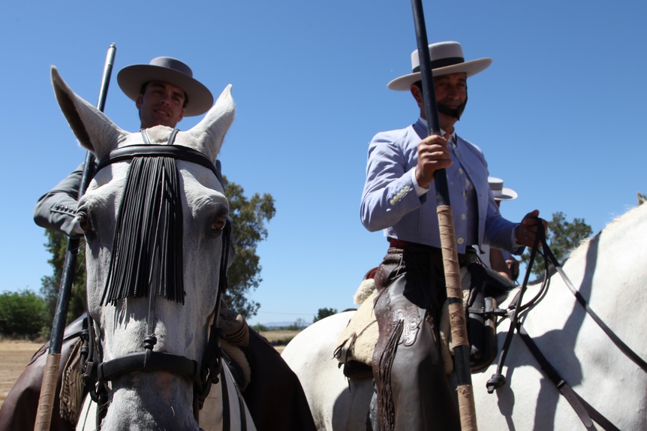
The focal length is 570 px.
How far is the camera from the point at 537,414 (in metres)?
2.67

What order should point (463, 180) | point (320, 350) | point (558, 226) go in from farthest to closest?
point (558, 226) → point (320, 350) → point (463, 180)

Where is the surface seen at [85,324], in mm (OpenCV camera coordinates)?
(-1131, 519, 2679)

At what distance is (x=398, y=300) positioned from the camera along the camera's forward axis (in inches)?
128

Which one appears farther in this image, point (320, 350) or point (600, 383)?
point (320, 350)

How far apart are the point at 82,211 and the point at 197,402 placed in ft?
2.60

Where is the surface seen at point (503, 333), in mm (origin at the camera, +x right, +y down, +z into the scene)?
(997, 657, 3118)

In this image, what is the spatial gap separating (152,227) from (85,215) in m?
0.32

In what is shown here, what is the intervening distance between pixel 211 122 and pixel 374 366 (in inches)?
61.0

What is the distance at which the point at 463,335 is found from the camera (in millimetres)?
2514

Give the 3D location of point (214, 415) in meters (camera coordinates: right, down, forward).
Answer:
(-0.47, 0.87, 2.42)

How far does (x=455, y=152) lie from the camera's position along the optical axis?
362cm

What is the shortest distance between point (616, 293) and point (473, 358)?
762mm

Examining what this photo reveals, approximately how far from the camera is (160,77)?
4121mm

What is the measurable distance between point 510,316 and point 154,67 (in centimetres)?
289

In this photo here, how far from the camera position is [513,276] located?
710cm

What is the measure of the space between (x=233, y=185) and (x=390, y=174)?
30.3 m

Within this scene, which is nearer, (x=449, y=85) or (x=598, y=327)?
(x=598, y=327)

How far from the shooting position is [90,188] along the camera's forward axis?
85.0 inches

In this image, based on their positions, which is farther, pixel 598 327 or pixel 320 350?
pixel 320 350

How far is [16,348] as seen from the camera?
40.5 metres

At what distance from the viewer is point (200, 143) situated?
7.91 ft

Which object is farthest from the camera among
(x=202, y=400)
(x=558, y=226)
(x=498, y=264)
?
(x=558, y=226)
